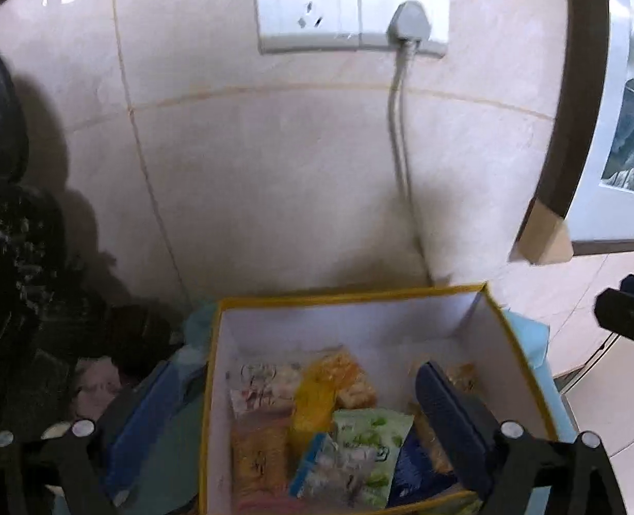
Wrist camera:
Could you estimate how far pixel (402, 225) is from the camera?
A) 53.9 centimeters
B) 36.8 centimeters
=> B)
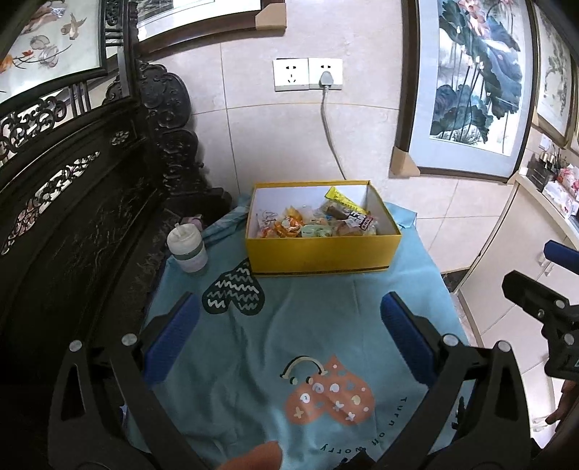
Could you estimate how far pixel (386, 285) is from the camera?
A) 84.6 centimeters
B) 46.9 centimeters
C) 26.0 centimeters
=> B)
